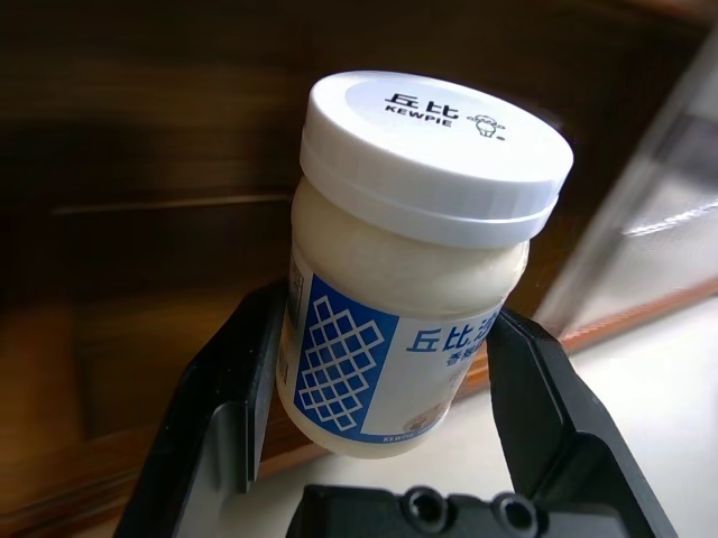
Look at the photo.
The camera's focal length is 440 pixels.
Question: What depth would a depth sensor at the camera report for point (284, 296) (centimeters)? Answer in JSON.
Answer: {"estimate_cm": 10.1}

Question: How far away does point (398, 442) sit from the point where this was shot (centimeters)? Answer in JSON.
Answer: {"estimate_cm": 10.9}

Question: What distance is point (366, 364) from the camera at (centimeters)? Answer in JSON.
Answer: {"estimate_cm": 9.0}

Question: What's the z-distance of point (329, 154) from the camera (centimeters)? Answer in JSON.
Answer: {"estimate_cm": 7.2}

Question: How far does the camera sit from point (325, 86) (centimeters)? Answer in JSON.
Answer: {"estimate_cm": 8.3}

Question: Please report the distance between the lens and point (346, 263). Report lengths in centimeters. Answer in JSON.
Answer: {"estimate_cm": 7.8}

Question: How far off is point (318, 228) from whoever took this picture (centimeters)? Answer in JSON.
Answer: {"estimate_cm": 8.1}

